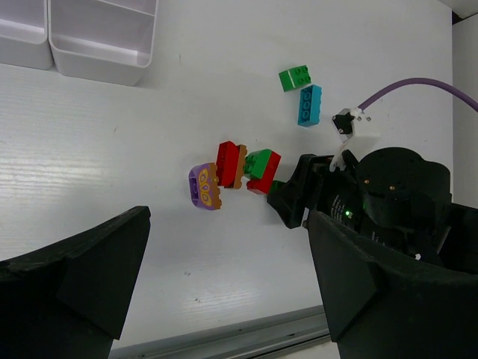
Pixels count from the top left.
Input: If a detector's box for the red brick at (228, 163) landed squarely on the teal brick at (309, 105), is the box displaced to the right or left of where it belongs?
[A] left
[B] right
Output: [B] right
Input: Which direction, right or left as seen by the camera, moves the teal brick at (309, 105) horizontally farther from the red brick at (228, 163)?
[A] left
[B] right
Output: [B] right
Input: Scanning sideways across the image, starting from which edge, right or left, would the white plastic divided tray at (101, 63) turn up later?
[A] left
[B] right
Output: [B] right
Input: Panning which way, right or left, would bring the white plastic divided tray at (101, 63) through the centre of the view before it exits?
[A] left
[B] right
Output: [A] left
